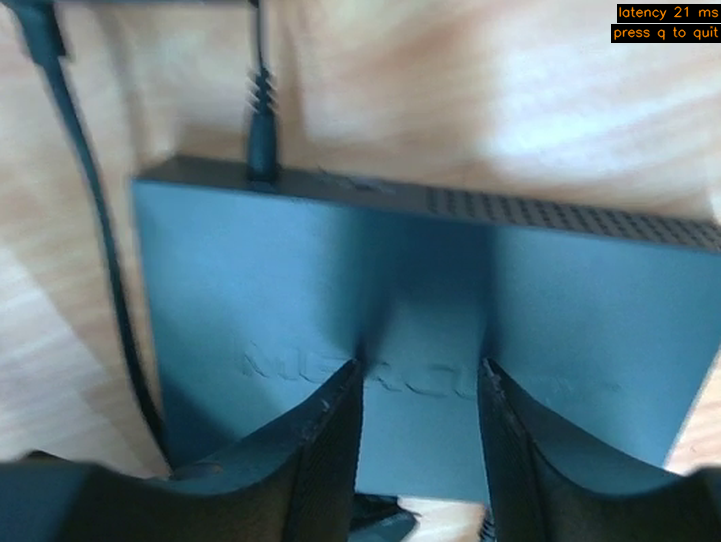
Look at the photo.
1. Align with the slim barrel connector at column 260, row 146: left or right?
Left.
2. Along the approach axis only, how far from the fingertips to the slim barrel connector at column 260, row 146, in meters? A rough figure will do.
0.04 m.
